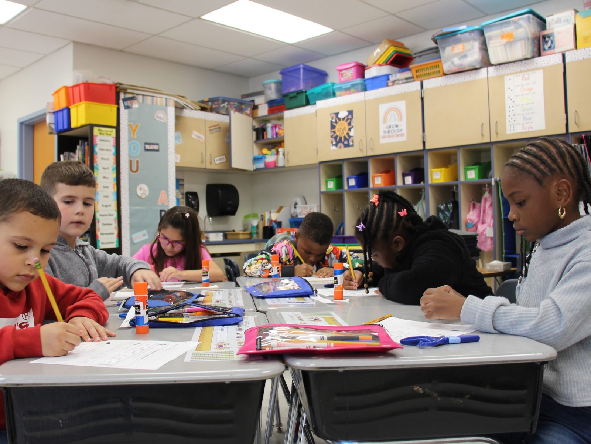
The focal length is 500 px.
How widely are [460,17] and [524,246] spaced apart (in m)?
3.73

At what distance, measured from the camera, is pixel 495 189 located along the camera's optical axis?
4230 millimetres

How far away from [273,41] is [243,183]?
6.56 feet

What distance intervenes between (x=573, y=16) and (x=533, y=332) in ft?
11.6

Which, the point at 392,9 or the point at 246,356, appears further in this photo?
the point at 392,9

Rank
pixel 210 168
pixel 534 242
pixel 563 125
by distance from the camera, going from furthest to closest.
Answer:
1. pixel 210 168
2. pixel 563 125
3. pixel 534 242

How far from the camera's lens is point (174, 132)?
513cm

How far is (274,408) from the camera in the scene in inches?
84.6

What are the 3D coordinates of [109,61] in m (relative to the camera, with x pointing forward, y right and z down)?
(5.32, -1.99, -1.71)

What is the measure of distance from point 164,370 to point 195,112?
4981 mm

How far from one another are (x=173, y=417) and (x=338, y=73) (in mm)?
5100

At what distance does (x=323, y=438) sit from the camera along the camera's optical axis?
0.99 m

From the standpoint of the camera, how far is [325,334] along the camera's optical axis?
41.7 inches

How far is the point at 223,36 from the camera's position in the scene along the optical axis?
5087 millimetres

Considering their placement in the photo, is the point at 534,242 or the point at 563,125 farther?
the point at 563,125

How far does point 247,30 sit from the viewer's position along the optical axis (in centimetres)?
496

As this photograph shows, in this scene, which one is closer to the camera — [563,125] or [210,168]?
[563,125]

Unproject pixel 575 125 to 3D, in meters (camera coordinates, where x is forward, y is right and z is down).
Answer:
(3.81, 2.05, -0.71)

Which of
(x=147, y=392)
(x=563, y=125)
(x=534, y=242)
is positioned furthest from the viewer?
(x=563, y=125)

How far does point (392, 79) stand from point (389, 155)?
0.71 m

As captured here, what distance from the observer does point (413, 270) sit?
68.4 inches

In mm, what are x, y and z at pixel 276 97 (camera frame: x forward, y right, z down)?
(5891, -221, -1456)

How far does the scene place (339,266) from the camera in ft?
6.17
